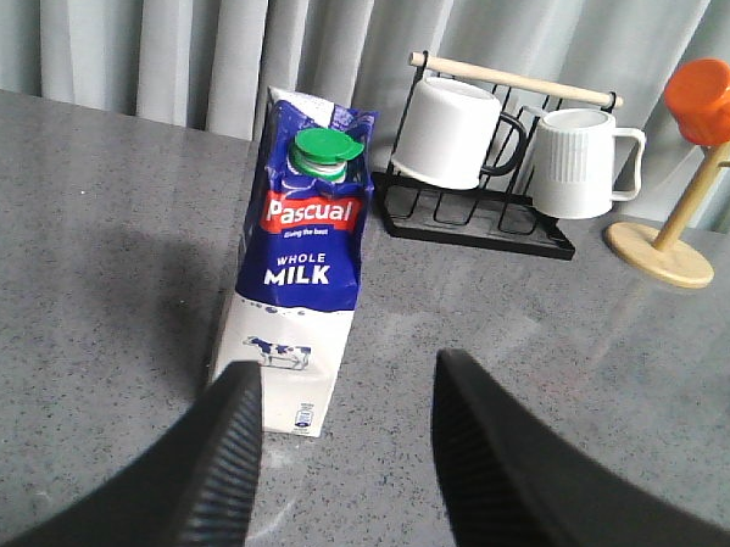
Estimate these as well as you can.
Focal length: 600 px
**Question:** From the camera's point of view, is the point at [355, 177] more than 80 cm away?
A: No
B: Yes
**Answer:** A

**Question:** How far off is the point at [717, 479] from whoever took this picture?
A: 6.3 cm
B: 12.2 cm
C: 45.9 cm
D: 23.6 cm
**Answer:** C

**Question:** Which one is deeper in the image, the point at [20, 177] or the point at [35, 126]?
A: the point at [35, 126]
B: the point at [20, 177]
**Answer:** A

